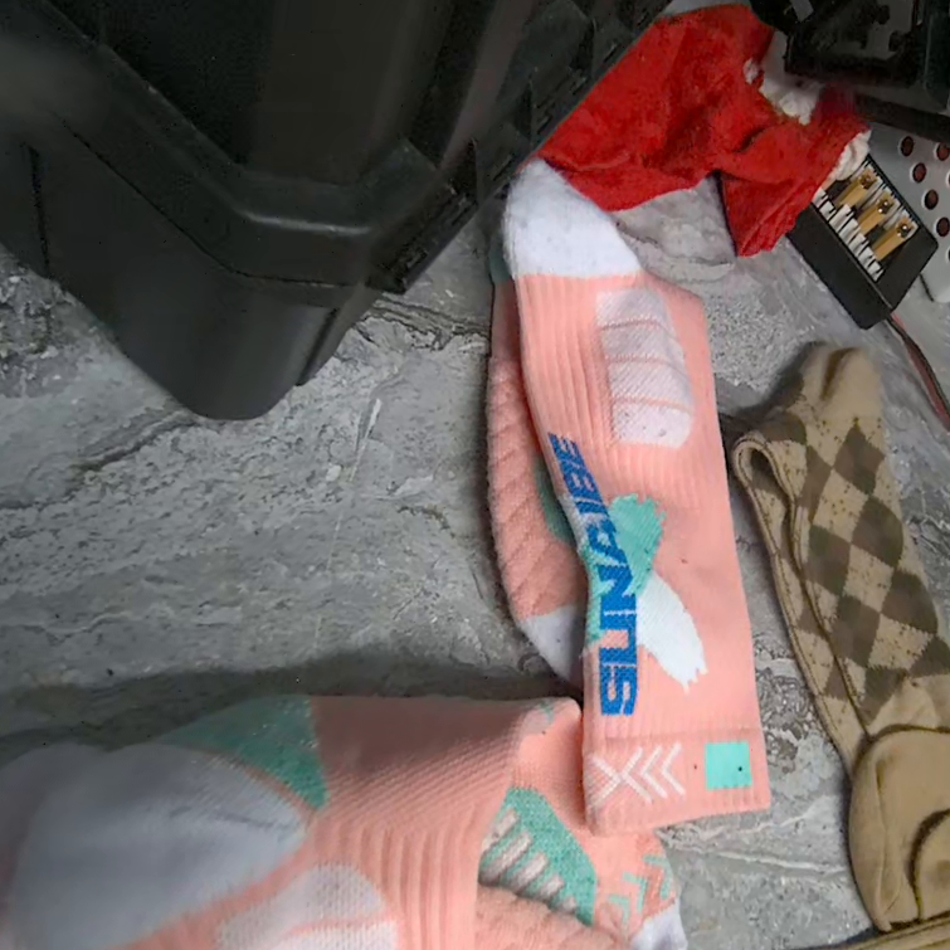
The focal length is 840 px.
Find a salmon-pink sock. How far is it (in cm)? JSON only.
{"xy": [614, 350], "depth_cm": 30.3}
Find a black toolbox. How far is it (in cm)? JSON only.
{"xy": [220, 77], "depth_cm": 14.1}
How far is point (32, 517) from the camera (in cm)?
22.3
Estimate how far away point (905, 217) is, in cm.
41.6
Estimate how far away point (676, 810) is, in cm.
27.2
